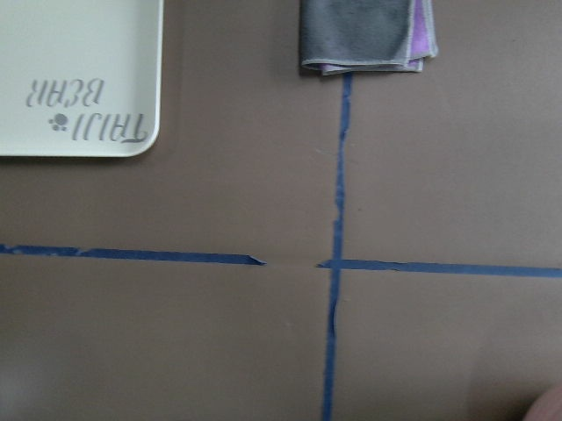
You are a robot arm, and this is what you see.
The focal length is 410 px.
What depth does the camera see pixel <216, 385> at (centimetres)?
41.7 centimetres
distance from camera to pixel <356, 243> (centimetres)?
42.2 centimetres
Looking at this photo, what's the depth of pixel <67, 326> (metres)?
0.419 metres
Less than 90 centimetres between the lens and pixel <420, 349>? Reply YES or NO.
YES
